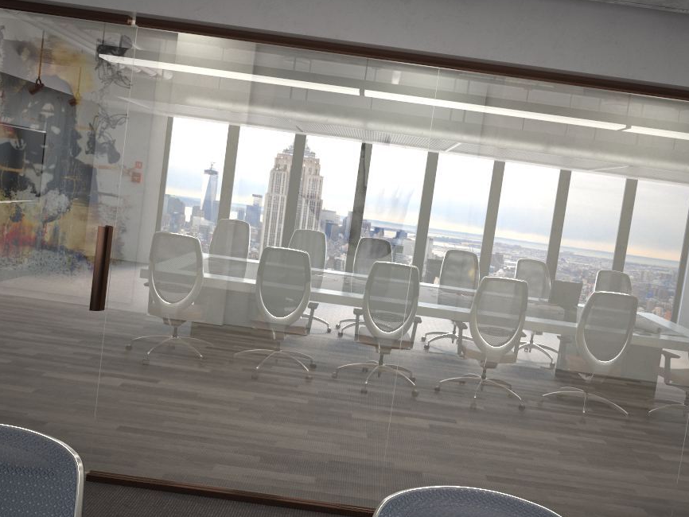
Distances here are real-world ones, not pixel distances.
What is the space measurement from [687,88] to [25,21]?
336 cm

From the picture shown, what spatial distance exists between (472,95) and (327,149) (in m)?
0.79

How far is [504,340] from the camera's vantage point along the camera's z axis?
3679 mm

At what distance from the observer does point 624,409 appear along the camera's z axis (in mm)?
3685

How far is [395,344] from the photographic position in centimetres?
370

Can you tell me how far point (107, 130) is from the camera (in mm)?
3660

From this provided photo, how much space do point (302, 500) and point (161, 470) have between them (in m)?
0.77

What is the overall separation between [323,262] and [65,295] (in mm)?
1363

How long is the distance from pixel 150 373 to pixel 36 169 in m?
1.21

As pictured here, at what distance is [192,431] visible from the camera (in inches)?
149

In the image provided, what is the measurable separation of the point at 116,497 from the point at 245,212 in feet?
5.25

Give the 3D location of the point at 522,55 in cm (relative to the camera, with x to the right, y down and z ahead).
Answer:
(87, -100, 342)

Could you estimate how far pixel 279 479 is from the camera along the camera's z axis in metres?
3.79

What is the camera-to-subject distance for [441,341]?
3.69 m

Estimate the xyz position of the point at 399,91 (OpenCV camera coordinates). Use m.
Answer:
(0.28, -0.85, 3.58)

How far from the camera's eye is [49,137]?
368 cm

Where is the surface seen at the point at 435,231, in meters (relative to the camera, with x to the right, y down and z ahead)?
(0.47, -0.14, 3.64)

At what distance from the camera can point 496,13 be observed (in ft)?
11.2
